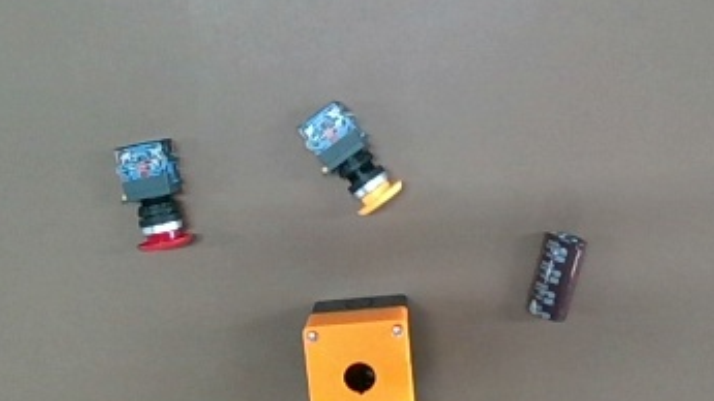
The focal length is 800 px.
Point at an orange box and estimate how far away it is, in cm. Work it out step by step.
Pixel: (354, 340)
Endpoints: (307, 369), (410, 360)
Apparent size = sqrt((410 - 307)^2 + (369 - 360)^2) = 103 px
True size ≈ 7.2 cm
Depth = focal length * true size / apparent size = 800 * 7.2 / 103 = 55.9 cm
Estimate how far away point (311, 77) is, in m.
0.587
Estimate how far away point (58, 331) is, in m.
0.608
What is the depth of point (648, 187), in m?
0.605
